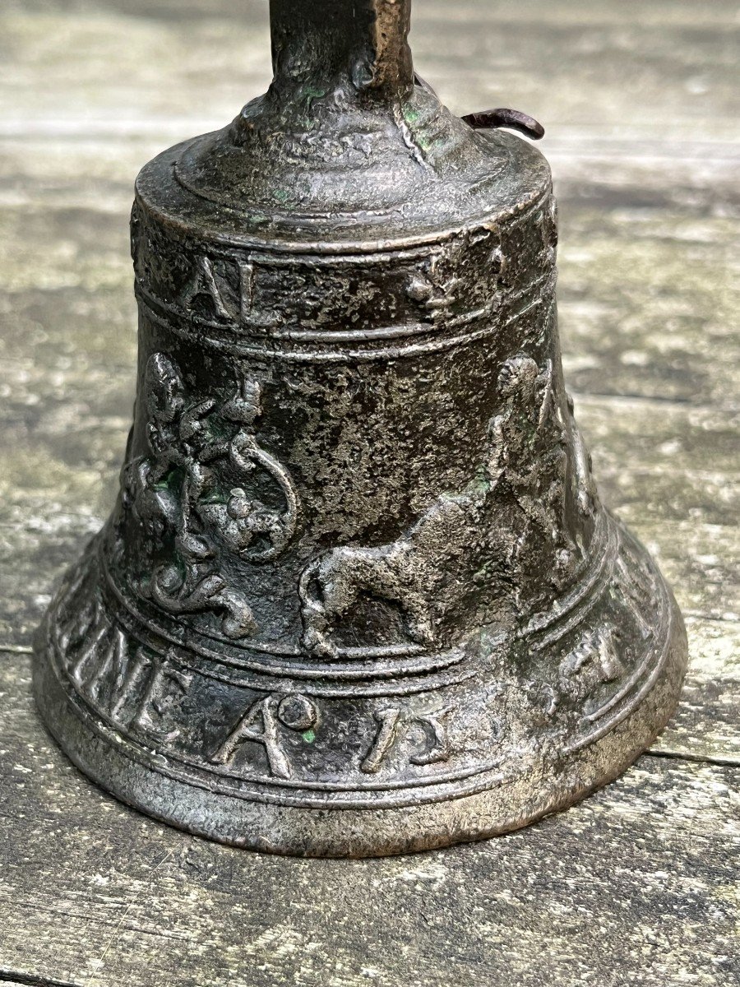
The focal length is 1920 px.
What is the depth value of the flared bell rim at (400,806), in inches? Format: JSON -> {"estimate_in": 7.6}
